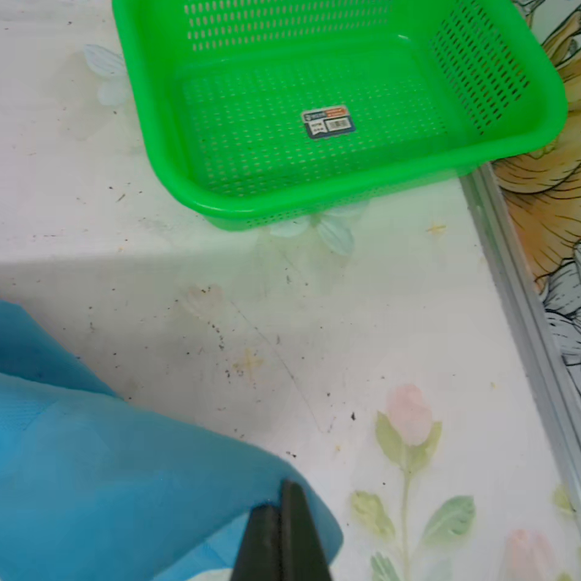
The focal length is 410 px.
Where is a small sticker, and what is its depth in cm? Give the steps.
Location: (329, 120)
Opposite edges: (304, 126), (351, 117)
Size in pixels = sqrt((351 - 304)**2 + (126 - 117)**2) = 48 px
Real size ~ 5.4 cm
Distance = focal length * real size / size in pixels = 410 * 5.4 / 48 = 46.1 cm
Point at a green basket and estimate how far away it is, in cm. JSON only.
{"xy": [337, 64], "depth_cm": 47.4}
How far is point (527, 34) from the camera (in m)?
0.394
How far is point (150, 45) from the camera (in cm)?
37.1
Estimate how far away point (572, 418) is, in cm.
41.7
